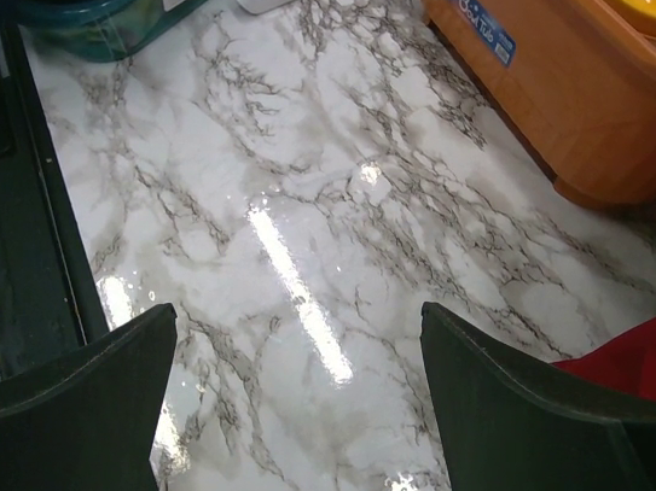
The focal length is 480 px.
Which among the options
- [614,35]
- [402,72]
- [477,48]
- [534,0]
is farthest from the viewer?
[402,72]

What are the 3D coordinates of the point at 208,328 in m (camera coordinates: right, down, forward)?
(-0.097, 0.067, 0.379)

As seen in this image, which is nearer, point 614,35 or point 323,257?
point 614,35

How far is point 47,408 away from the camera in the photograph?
7.7cm

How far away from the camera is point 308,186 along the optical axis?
0.443 metres

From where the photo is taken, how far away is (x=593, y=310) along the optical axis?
39.3cm

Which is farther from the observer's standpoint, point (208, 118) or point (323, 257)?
point (208, 118)

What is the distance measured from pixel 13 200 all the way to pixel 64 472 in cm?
43.4

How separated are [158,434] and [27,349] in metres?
0.131

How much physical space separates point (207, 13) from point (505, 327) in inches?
18.53

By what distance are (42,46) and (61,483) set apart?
0.586 meters

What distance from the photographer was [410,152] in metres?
0.463

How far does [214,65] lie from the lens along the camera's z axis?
0.513 metres

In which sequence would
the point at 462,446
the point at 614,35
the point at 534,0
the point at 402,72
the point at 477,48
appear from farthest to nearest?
the point at 402,72
the point at 477,48
the point at 534,0
the point at 614,35
the point at 462,446

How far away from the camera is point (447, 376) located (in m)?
0.118

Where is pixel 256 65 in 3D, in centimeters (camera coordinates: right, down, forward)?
(-7.8, -19.5, 51.4)

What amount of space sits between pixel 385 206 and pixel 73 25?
0.338 meters

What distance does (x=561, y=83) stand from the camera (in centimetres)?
37.5

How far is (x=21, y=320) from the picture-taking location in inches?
14.91

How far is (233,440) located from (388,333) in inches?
5.64

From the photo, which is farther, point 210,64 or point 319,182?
point 210,64

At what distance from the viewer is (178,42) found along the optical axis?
527 mm

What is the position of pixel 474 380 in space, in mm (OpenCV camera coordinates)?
(30, 28, 98)
